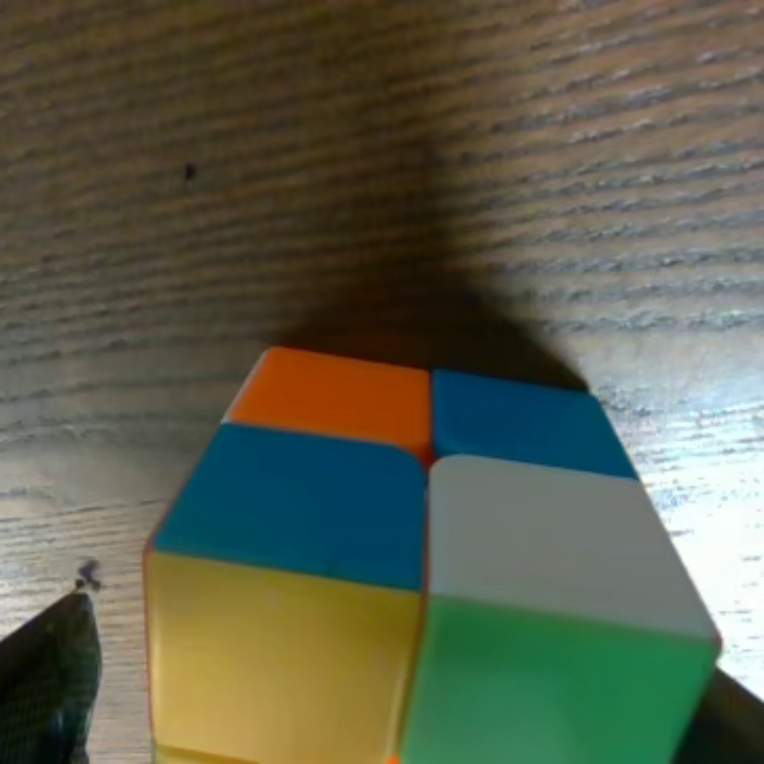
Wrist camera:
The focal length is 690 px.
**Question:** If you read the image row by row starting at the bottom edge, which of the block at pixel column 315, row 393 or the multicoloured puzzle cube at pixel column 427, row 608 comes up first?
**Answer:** The multicoloured puzzle cube

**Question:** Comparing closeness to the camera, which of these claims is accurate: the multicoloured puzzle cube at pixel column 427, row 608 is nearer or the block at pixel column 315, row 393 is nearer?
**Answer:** The multicoloured puzzle cube is nearer

